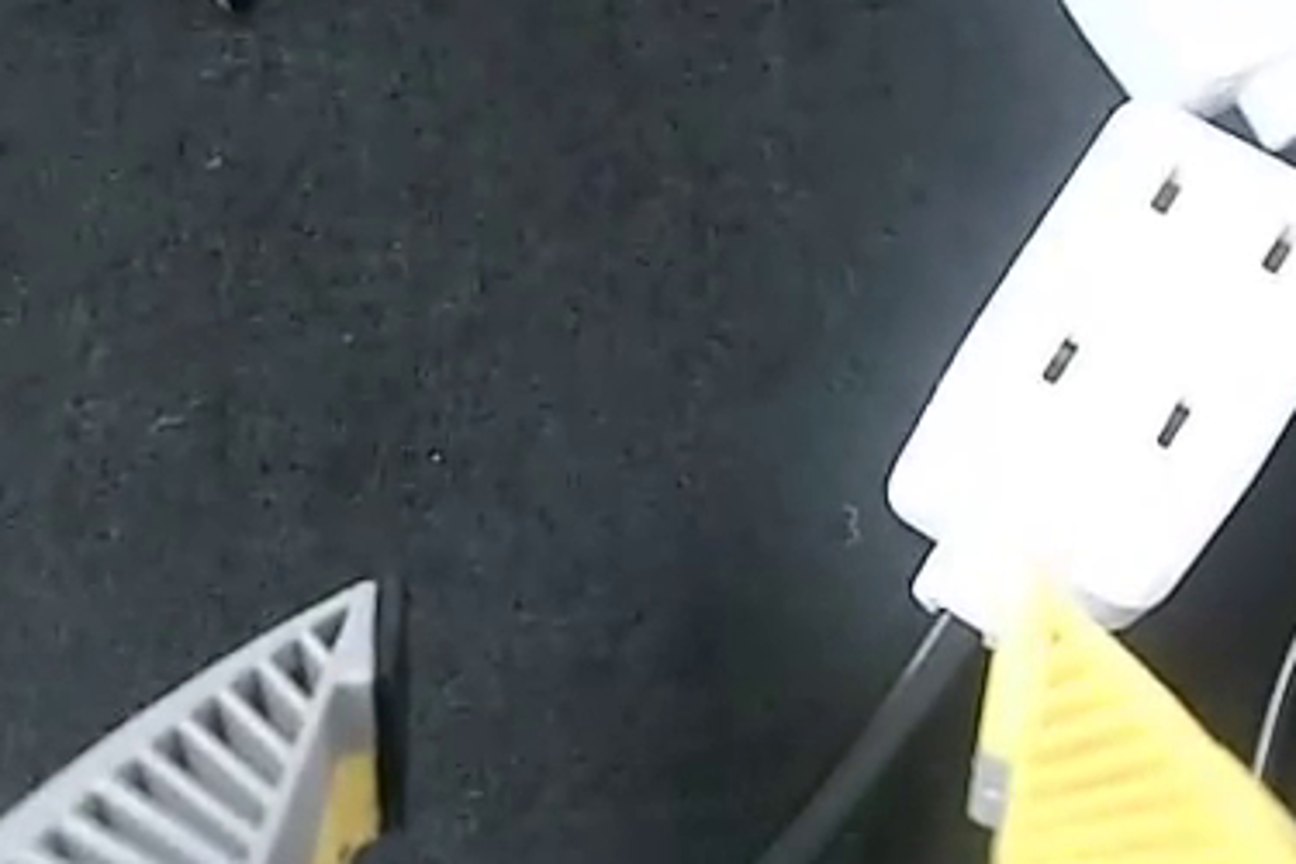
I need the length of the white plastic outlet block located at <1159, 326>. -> 5.7 cm
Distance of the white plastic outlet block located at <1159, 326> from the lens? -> 15.8 cm
